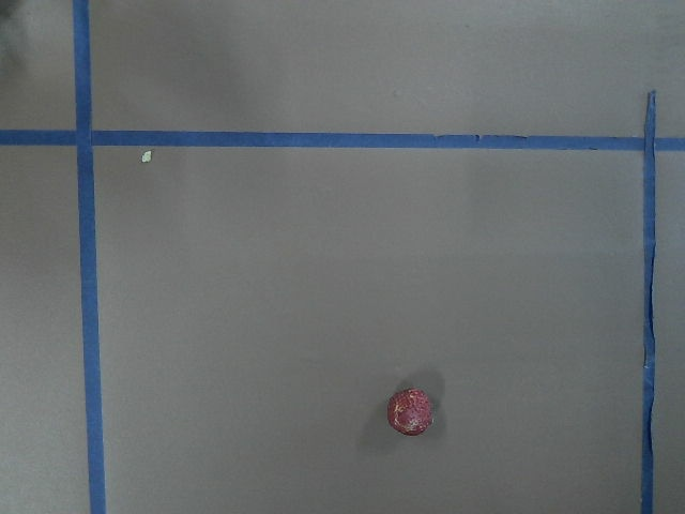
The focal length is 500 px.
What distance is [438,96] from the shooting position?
34.8 cm

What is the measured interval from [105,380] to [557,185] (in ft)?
1.12

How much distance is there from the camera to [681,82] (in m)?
0.37

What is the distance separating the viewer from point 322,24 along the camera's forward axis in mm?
336

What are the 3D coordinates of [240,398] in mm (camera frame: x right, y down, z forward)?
(-70, 94, 338)

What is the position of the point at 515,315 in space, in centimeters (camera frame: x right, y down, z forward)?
(12.5, 4.0, 36.2)

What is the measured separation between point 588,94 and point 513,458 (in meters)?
0.27

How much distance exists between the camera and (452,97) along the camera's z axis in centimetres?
35.0

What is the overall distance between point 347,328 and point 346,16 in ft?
0.70

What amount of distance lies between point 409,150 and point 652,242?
199 mm

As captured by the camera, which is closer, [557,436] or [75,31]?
[75,31]

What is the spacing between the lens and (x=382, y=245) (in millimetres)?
347

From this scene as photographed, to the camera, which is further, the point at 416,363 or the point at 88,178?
the point at 416,363

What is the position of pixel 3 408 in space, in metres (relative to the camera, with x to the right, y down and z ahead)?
(-0.218, 0.095, 0.318)

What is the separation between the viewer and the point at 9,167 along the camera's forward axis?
31.3 cm

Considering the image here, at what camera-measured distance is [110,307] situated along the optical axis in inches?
12.77

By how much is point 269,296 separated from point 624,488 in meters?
0.31

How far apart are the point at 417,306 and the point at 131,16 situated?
10.62 inches

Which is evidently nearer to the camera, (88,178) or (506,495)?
(88,178)

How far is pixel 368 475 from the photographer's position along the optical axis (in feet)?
1.15

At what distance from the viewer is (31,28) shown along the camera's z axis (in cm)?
31.2
